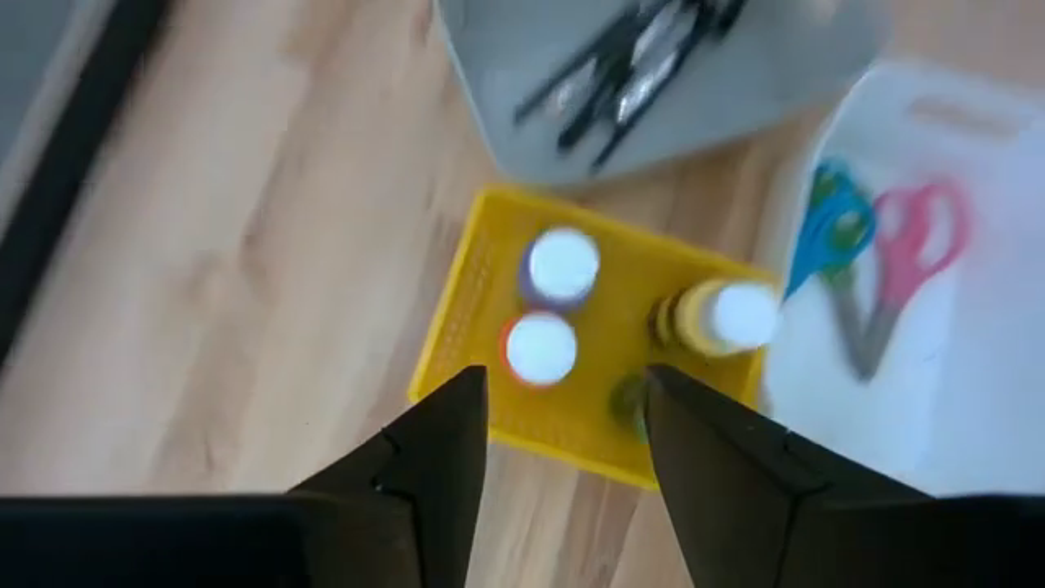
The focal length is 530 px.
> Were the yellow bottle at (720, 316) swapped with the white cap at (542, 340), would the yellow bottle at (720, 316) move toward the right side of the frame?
No
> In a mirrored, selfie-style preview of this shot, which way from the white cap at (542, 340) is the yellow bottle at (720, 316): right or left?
Left
